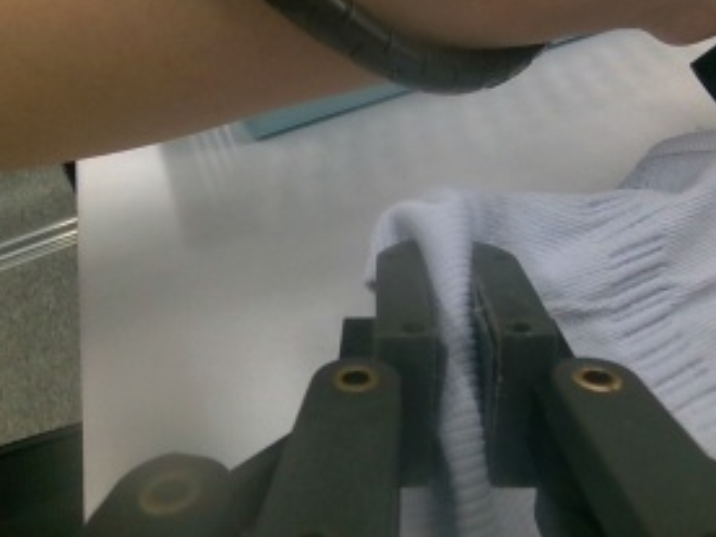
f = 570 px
**What is the distance between the spot at (x=507, y=86) and the spot at (x=3, y=250), measured point to point? Give it in cm.**
145.0

**Work out whether the spot at (x=387, y=136) or the spot at (x=3, y=250) is the more distant one.**
spot at (x=3, y=250)

**Give me the depth of the spot at (x=63, y=237). Give it in cm.**
138.0

**Is the spot at (x=110, y=463) at a shallower depth than the spot at (x=289, y=271)?**
yes

**When you look at this photo, can you tell me which of the two, the spot at (x=582, y=289) or the spot at (x=507, y=86), is positioned farther away from the camera that took it?**
spot at (x=507, y=86)

